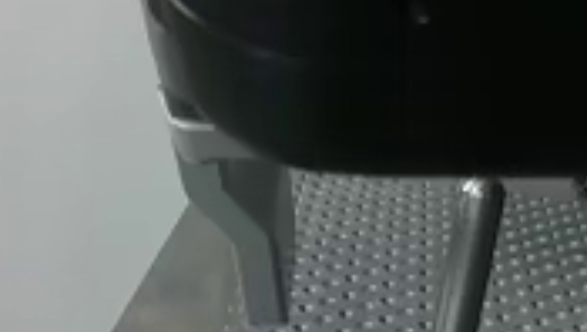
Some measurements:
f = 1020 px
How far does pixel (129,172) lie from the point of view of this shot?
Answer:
The depth is 127.1cm.
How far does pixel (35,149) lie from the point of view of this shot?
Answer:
The depth is 127.5cm.
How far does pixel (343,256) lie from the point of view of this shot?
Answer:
The depth is 55.7cm.
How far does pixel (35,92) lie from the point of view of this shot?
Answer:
The depth is 124.9cm.
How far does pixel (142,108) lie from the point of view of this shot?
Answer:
The depth is 124.0cm.
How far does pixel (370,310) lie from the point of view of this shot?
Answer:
The depth is 50.3cm.
